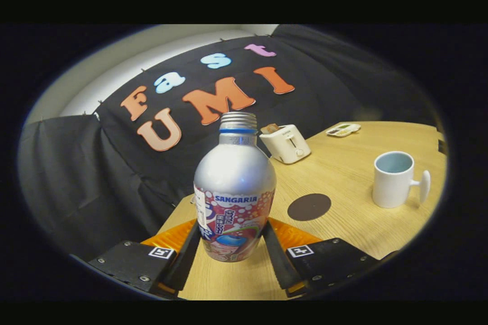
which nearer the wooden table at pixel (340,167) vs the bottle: the bottle
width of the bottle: 6 cm
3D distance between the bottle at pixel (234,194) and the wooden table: 36 cm
